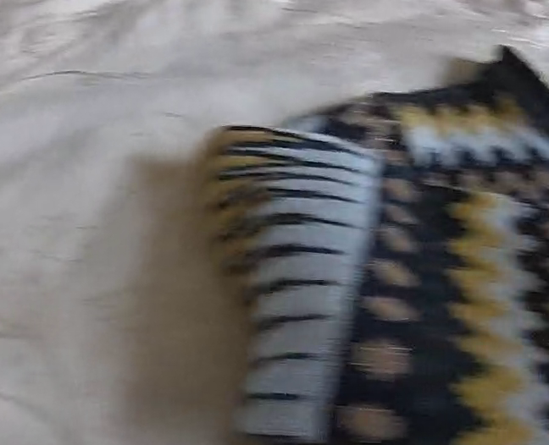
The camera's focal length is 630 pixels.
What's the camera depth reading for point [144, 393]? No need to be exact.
19 cm
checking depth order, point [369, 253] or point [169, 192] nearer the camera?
point [369, 253]
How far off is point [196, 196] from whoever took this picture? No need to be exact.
25 cm
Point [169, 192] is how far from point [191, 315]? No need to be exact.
6 cm
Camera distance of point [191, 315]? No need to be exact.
21 cm
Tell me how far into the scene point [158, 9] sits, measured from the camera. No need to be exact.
36 cm
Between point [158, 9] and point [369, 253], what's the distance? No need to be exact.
24 cm
